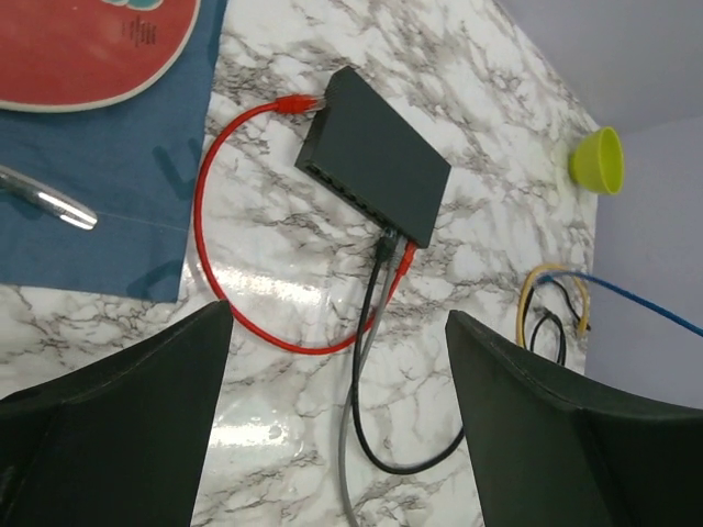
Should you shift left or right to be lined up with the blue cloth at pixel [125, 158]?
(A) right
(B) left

B

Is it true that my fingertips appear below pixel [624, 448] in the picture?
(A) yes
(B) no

B

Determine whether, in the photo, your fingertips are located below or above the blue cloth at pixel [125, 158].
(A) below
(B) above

A

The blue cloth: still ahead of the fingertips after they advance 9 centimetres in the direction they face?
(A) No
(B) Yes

B

